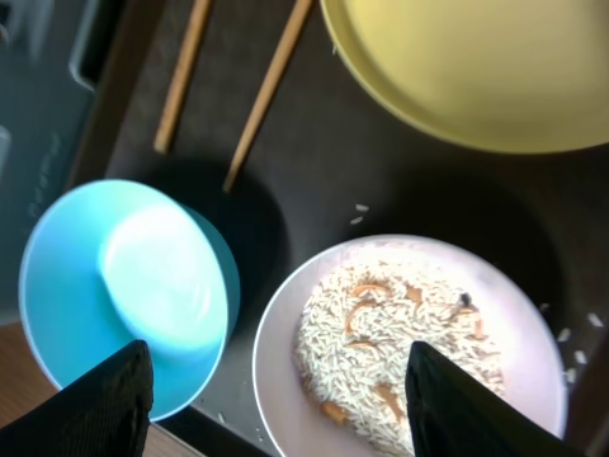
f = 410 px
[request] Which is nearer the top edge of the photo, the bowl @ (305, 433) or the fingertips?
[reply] the fingertips
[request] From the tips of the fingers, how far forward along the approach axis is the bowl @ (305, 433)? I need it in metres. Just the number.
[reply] 0.067
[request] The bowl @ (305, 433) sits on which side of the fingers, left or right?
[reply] right
